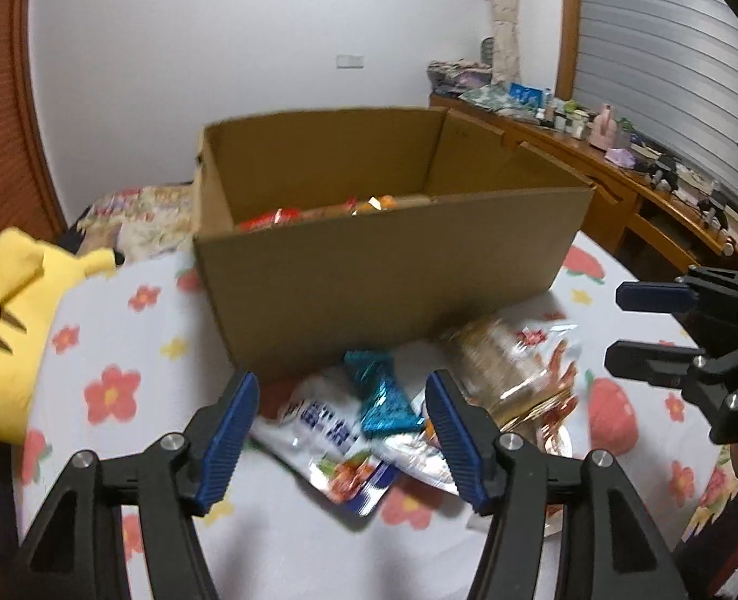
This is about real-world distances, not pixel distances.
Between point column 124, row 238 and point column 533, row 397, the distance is 1.02 m.
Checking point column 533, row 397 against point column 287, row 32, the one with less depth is point column 533, row 397.
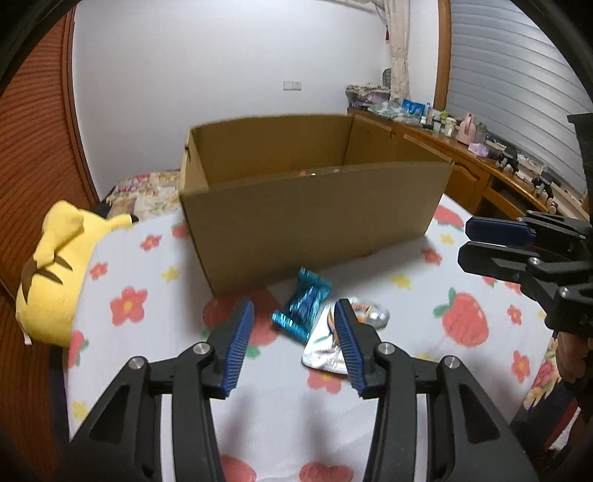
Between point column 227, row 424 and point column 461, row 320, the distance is 0.25 m.
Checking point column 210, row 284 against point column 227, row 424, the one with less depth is point column 227, row 424.
